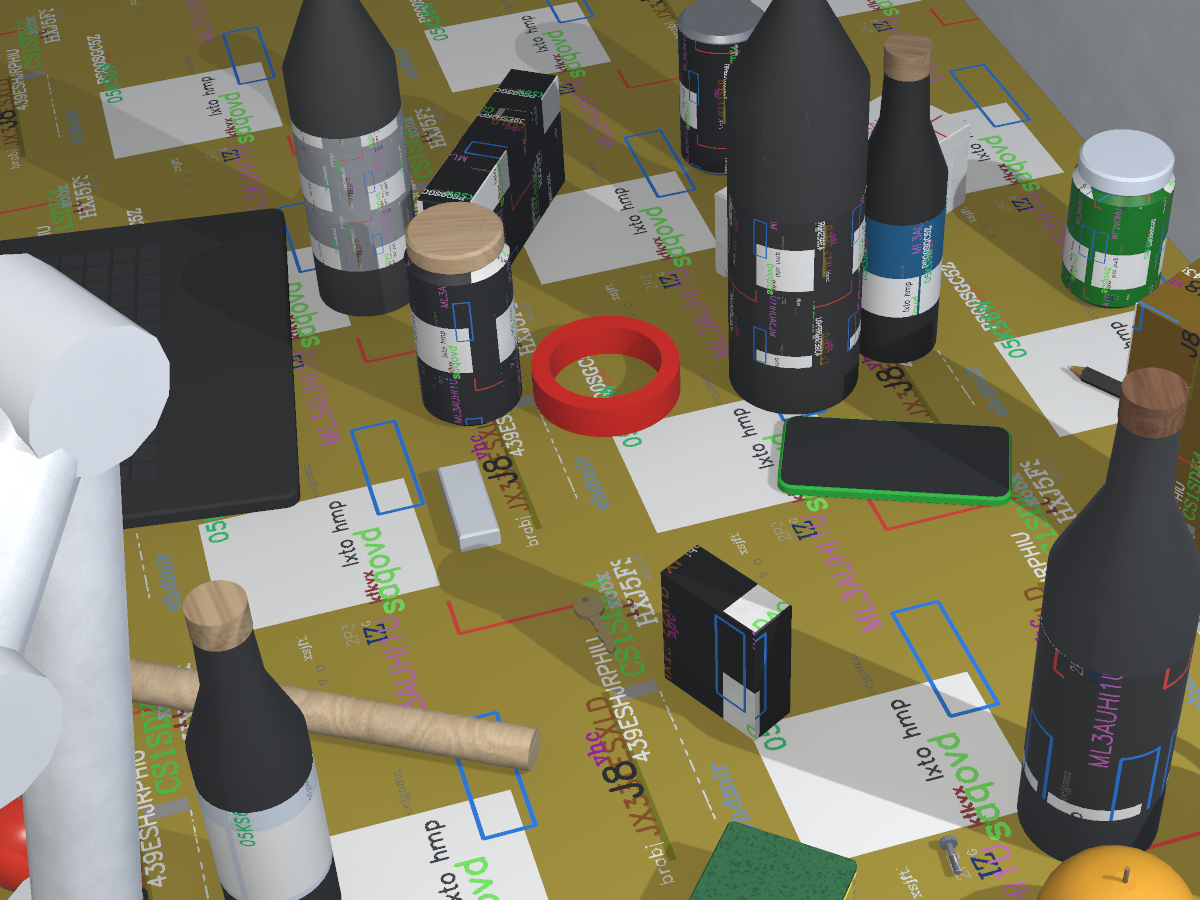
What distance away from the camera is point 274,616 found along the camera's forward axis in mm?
1323

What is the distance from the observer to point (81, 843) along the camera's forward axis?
92.4cm

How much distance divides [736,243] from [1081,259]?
27.0 centimetres

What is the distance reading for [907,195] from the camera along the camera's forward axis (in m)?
1.386

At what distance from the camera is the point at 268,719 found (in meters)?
1.040

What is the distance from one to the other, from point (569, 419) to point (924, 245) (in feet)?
0.851

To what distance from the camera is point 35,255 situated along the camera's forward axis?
5.247ft

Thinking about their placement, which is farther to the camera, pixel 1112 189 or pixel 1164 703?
pixel 1112 189

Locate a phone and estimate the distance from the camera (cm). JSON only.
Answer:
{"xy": [896, 461], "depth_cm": 139.0}

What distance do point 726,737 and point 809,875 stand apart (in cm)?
13.3

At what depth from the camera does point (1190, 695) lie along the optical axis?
124.0 centimetres

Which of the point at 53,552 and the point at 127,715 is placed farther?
the point at 127,715

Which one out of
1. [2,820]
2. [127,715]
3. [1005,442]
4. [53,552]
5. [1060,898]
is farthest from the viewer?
[1005,442]

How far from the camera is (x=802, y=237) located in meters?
1.346

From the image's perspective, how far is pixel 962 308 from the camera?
4.985 feet

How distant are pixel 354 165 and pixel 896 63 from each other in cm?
37.2

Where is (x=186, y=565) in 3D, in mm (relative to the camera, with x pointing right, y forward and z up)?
(-260, 1360, -73)

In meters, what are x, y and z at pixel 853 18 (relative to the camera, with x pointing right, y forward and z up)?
(0.214, 1.823, 0.363)
